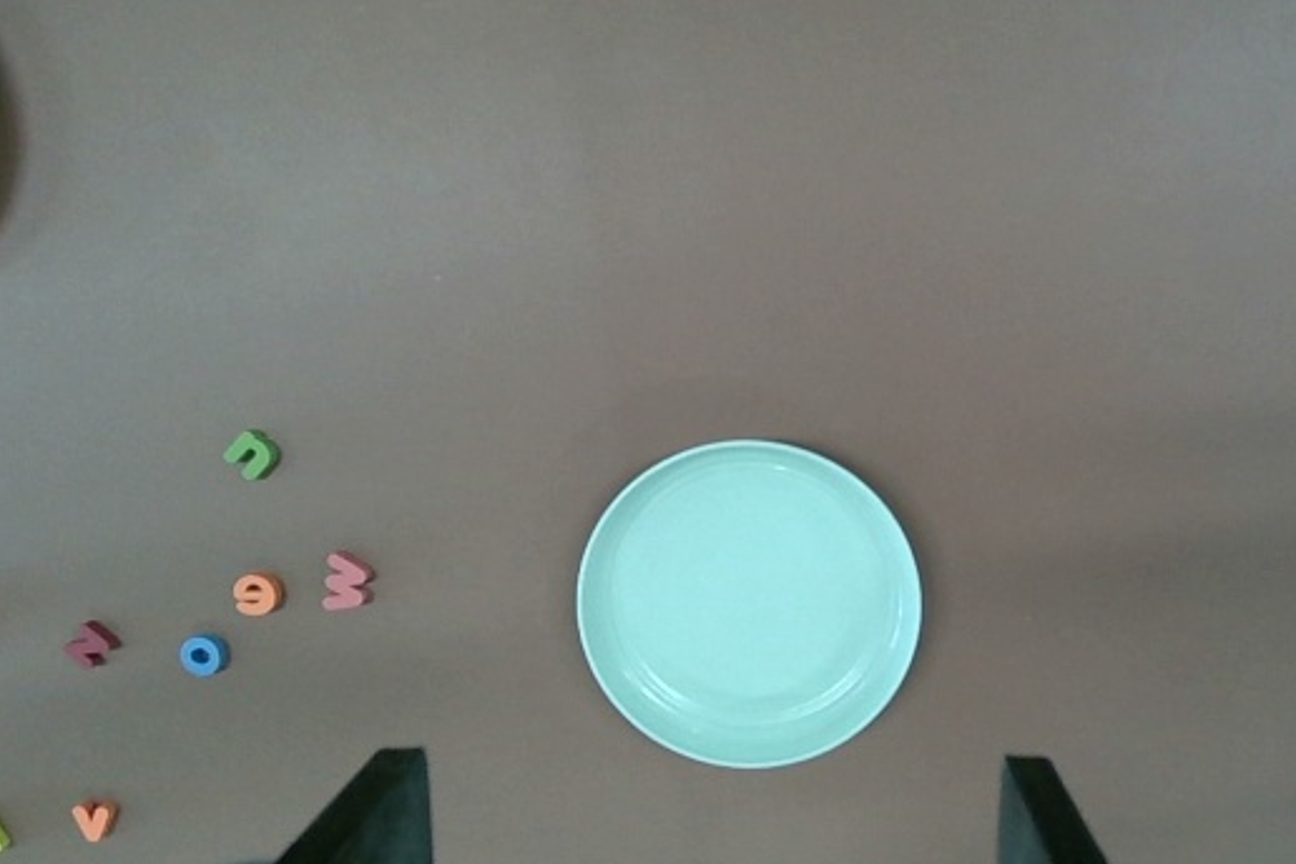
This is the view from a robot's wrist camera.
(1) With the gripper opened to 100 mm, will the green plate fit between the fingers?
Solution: no
